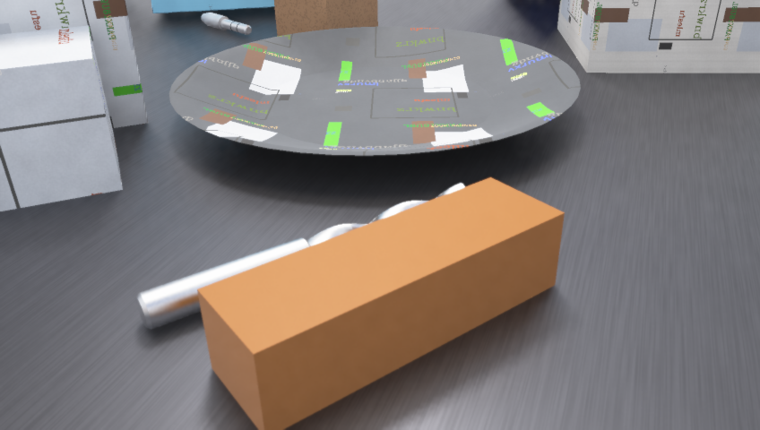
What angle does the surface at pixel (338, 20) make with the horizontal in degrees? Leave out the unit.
90
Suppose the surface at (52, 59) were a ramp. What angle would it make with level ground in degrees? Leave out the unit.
1
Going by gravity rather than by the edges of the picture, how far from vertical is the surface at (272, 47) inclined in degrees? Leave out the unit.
67
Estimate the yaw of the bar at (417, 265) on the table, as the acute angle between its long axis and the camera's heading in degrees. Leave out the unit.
54
